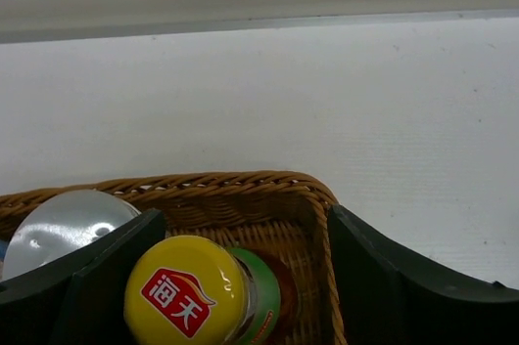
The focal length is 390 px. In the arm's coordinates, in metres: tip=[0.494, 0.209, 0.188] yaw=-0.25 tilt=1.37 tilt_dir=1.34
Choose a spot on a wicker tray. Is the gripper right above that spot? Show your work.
Wicker tray: at (270, 211)
Going straight down, the gripper lands at: (275, 293)
Error right in the picture: about -0.001 m
Error up in the picture: about 0.055 m
Picture right, in the arm's axes = (cos(yaw), sin(yaw)) = (cos(-0.25), sin(-0.25)) = (0.969, -0.247)
Picture up, in the arm's axes = (-sin(yaw), cos(yaw)) = (0.247, 0.969)
Move = error right * picture right + error up * picture up = -0.001 * (0.969, -0.247) + 0.055 * (0.247, 0.969) = (0.013, 0.054) m
Target = tip + move = (0.494, 0.209) + (0.013, 0.054) = (0.507, 0.263) m
Length of the move = sqrt(0.013^2 + 0.054^2) = 0.056 m
Lined up (within 0.02 m)? 0.056 >= 0.02, so no
